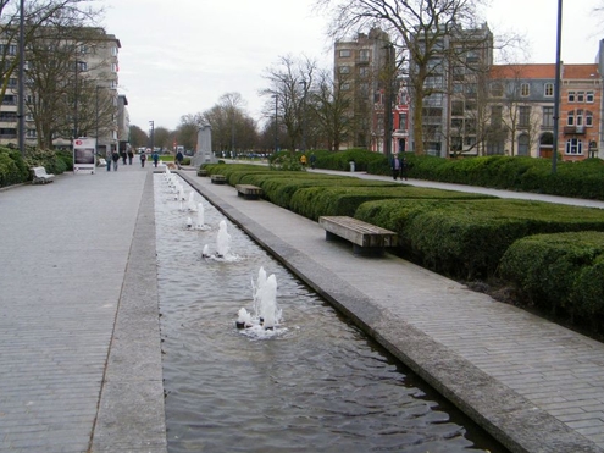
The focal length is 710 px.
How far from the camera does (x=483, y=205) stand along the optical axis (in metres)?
11.5

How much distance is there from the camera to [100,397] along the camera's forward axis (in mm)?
4581

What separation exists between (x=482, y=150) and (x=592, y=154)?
1462 cm

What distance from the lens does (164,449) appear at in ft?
12.6

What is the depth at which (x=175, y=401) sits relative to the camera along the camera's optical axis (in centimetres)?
485

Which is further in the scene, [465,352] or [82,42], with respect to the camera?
[82,42]

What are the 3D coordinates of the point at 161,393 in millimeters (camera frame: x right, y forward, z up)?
(-923, 4673, -1099)

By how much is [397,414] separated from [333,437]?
59 centimetres

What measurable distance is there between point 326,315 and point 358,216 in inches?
231

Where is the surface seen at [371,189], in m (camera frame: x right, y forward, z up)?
(1.54, 15.59, 0.81)

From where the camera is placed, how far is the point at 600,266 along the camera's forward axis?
601 cm

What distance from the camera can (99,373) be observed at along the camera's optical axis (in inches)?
201

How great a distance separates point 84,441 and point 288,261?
6210mm

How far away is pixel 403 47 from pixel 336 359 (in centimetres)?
3543

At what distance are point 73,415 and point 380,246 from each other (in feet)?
22.2

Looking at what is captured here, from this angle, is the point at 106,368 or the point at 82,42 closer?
the point at 106,368

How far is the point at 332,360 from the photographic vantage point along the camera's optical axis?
5750mm

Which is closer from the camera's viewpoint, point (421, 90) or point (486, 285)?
point (486, 285)

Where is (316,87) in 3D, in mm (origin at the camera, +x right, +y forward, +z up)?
(1476, 71046, 14012)

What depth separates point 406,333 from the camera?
615 cm

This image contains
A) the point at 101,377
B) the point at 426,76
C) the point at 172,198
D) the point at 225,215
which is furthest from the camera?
the point at 426,76

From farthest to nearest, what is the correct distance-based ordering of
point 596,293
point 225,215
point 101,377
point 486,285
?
point 225,215 → point 486,285 → point 596,293 → point 101,377

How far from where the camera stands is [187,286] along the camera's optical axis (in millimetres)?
8604
